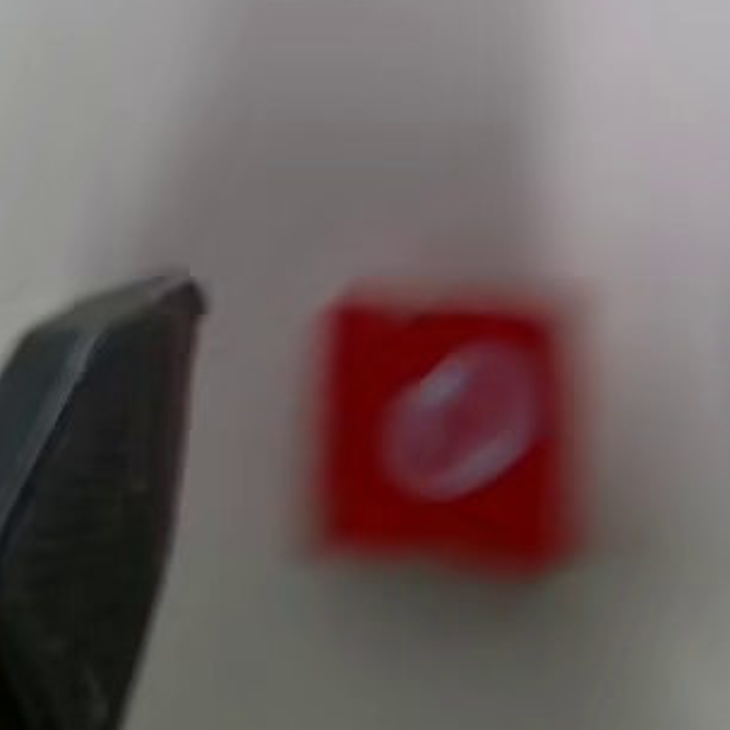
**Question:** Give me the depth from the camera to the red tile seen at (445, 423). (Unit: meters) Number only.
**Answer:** 0.107

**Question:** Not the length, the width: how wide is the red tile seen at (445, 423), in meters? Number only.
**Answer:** 0.029

